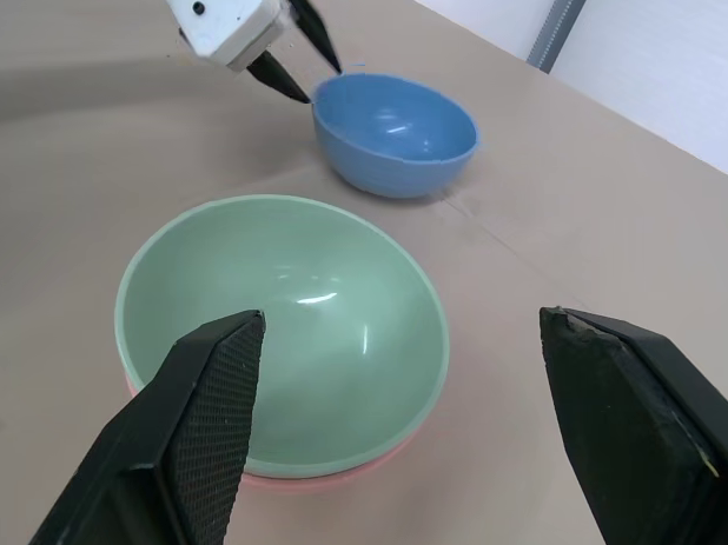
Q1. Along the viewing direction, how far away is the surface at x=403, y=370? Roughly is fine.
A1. 216 millimeters.

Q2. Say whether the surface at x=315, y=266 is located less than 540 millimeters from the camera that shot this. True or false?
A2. True.

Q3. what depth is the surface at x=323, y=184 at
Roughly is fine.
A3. 356 millimeters.

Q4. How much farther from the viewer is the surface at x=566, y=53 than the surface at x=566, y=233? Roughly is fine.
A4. 417 millimeters.

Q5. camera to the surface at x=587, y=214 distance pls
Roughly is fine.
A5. 428 millimeters.

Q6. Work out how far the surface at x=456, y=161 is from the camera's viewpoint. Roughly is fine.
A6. 321 millimeters.

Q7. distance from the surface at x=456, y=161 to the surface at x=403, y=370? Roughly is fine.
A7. 167 millimeters.

